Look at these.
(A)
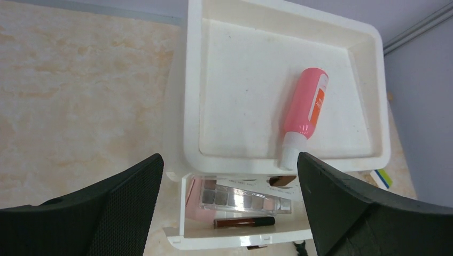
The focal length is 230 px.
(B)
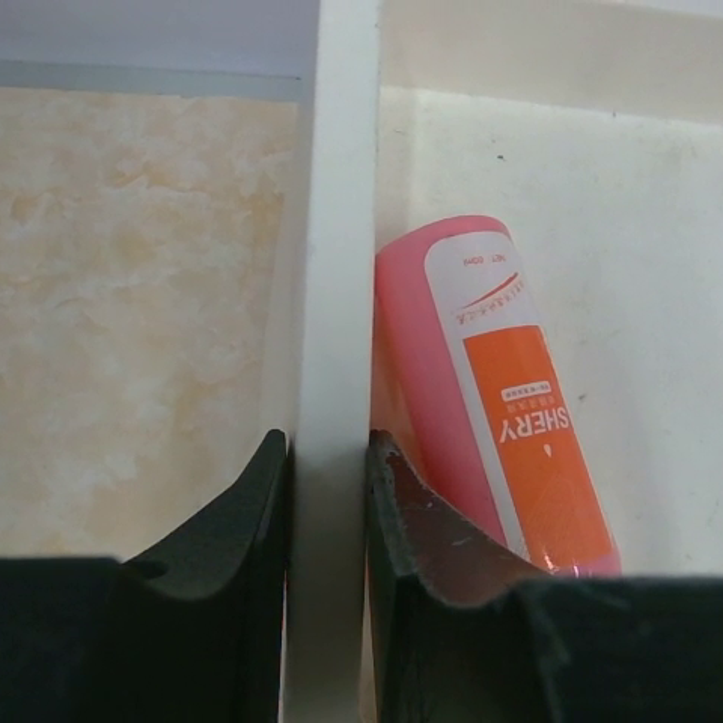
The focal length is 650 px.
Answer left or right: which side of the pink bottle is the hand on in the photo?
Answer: left
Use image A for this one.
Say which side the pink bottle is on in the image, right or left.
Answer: right
